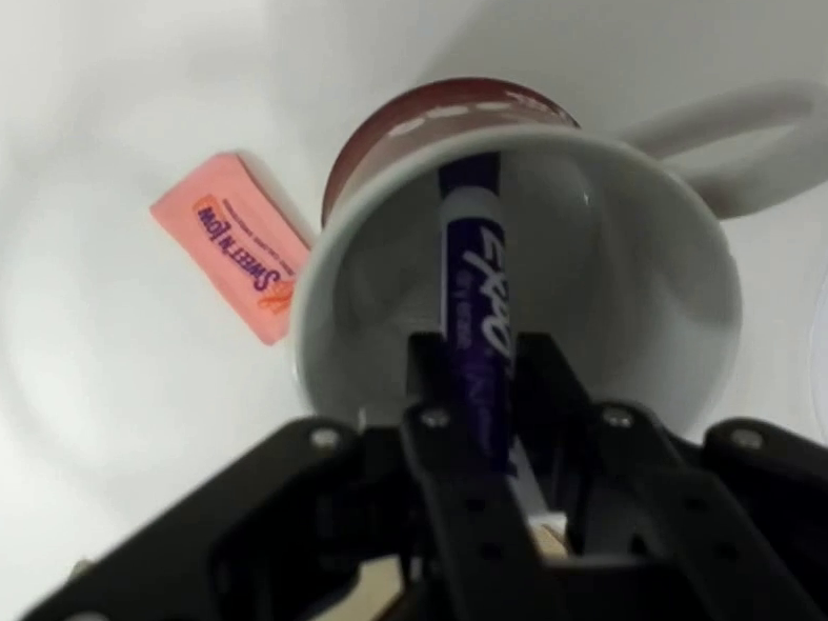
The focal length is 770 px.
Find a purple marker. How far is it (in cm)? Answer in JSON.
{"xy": [475, 291], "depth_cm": 17.6}
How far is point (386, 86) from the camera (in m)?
0.24
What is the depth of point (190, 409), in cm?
28.3
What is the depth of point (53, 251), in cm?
26.2
